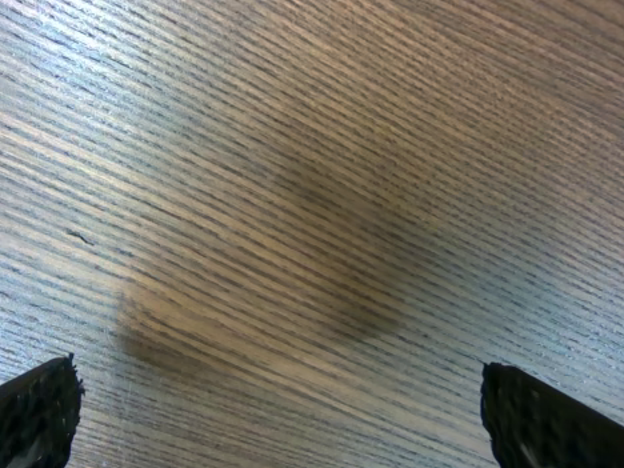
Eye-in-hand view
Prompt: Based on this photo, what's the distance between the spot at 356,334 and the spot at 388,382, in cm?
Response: The 3D distance between the spot at 356,334 and the spot at 388,382 comes to 1.7 cm.

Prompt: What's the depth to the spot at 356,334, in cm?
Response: The spot at 356,334 appears at a camera distance of 11.8 cm.

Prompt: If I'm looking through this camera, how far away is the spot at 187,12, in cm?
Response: The spot at 187,12 sits 10.0 cm from the camera.

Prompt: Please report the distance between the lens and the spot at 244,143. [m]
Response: The spot at 244,143 lies at roughly 0.106 m from the camera.

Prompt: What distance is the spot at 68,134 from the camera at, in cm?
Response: In this image, the depth of the spot at 68,134 is roughly 10.1 cm.

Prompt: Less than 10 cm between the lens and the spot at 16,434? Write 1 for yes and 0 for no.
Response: 1

